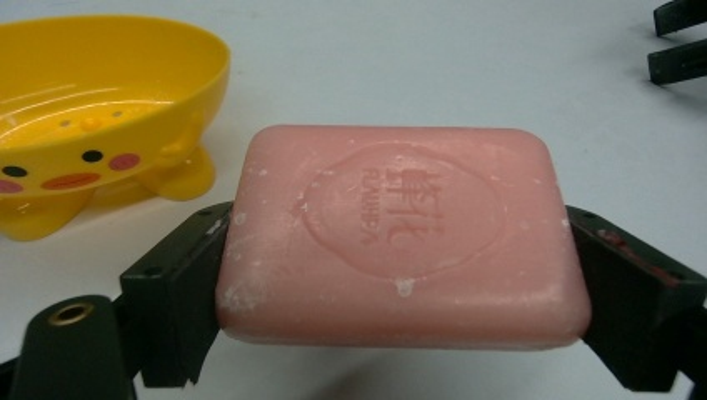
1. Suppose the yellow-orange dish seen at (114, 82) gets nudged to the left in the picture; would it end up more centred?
No.
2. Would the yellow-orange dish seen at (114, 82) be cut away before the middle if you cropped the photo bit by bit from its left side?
Yes.
